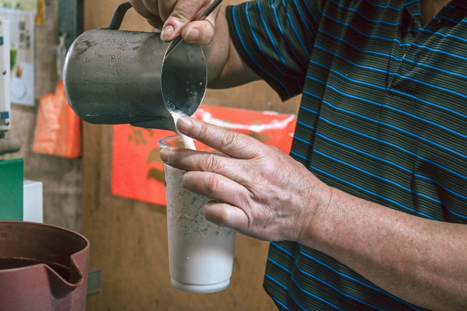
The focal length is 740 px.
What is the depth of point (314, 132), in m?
0.940
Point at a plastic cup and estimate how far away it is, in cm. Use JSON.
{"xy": [195, 236], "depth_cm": 77.7}
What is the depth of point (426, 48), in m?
0.847
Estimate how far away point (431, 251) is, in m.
0.757
